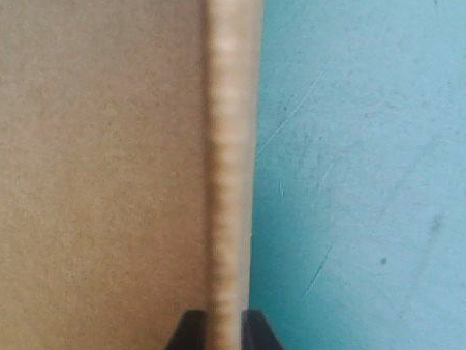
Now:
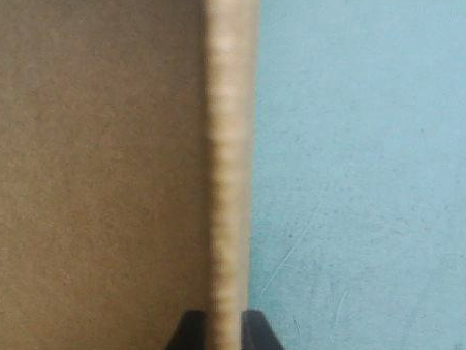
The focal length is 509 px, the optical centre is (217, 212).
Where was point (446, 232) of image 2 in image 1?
[445, 108]
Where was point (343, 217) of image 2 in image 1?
[340, 91]
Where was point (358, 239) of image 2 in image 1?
[351, 113]
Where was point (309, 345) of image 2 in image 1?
[290, 211]
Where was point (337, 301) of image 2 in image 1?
[323, 172]
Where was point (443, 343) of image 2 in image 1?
[423, 215]
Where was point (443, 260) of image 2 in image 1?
[437, 136]
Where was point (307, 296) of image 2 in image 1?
[294, 166]
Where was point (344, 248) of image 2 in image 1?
[337, 121]
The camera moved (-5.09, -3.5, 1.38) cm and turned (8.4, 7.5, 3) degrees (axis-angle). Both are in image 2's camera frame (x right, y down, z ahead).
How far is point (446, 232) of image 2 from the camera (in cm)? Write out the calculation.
In image 1: (445, 108)
Lens distortion: small
Corrected for the turn = (445, 108) rotated by (-8.4, -7.5, -3) degrees = (362, 178)
Disparity in x = 362 - 446 = -84 px
Pixels from centre = 362 - 217 = 145 px
Depth = (focal length · move right - pixels from centre · move ahead) / disparity = (509 · (-5.09) - 145 · 1.38) / (-84) = (-2590.81 - 200.1) / (-84) = -2790.91 / (-84) = 33.2 cm
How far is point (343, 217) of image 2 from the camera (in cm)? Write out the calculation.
In image 1: (340, 91)
Lens distortion: small
Corrected for the turn = (340, 91) rotated by (-8.4, -7.5, -3) degrees = (265, 165)
Disparity in x = 265 - 343 = -78 px
Pixels from centre = 265 - 217 = 48 px
Depth = (focal length · move right - pixels from centre · move ahead) / disparity = (509 · (-5.09) - 48 · 1.38) / (-78) = (-2590.81 - 66.24) / (-78) = -2657.05 / (-78) = 34.1 cm
